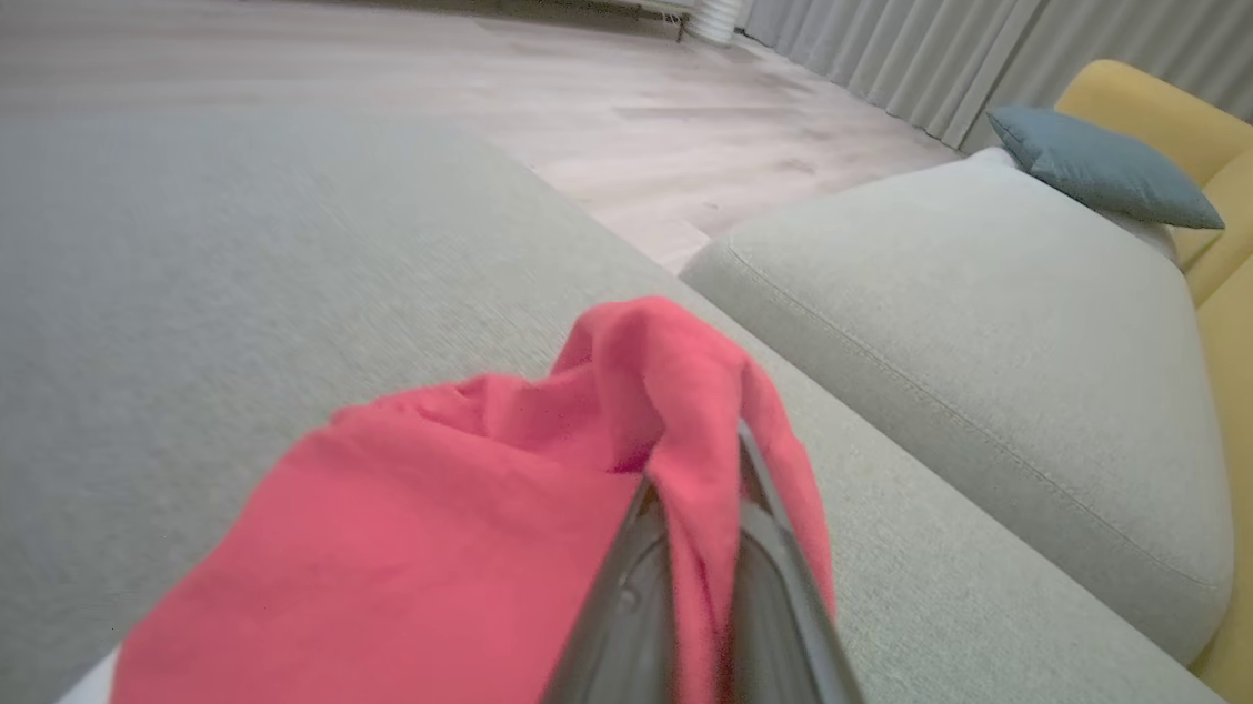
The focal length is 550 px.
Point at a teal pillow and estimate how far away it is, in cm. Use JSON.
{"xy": [1091, 161], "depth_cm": 124.4}
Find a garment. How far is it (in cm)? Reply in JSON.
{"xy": [311, 600], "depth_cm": 10.4}
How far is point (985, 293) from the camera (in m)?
0.561
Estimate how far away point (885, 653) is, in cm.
20.8
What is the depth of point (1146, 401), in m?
0.529
